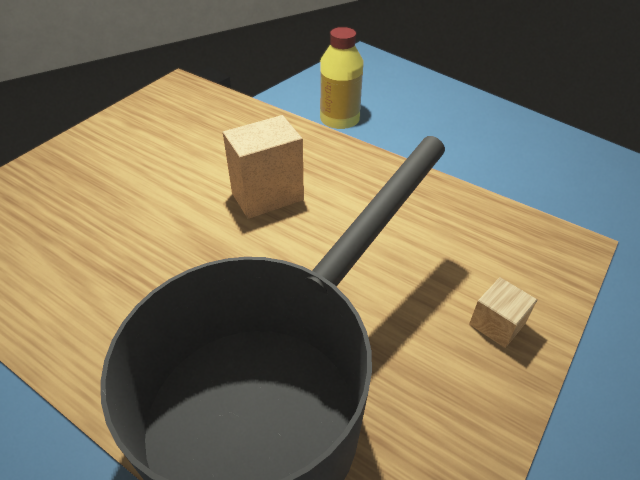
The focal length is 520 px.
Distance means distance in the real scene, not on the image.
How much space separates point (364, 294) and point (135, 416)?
8.73 inches

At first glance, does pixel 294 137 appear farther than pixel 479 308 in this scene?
Yes

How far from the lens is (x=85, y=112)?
2.338 metres

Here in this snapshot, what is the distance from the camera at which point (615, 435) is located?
1.292 ft

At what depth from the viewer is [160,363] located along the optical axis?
1.321 feet

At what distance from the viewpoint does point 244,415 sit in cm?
39.7

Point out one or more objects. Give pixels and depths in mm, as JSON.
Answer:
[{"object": "box", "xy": [265, 165], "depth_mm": 515}, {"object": "bottle", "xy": [341, 80], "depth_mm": 625}]

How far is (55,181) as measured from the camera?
595mm

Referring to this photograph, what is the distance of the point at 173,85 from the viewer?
0.745 metres

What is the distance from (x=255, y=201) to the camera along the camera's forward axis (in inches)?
21.30

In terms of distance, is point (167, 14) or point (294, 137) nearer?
point (294, 137)

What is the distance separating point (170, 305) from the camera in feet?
1.259

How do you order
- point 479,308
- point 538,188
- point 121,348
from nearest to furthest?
1. point 121,348
2. point 479,308
3. point 538,188

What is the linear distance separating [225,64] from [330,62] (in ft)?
7.245

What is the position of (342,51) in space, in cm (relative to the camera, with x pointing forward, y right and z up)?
(61.0, 2.7, 22.3)

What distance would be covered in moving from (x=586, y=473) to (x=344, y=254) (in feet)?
0.775

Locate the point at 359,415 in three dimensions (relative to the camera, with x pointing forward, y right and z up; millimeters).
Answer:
(302, 23, -103)

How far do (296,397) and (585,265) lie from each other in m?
0.316
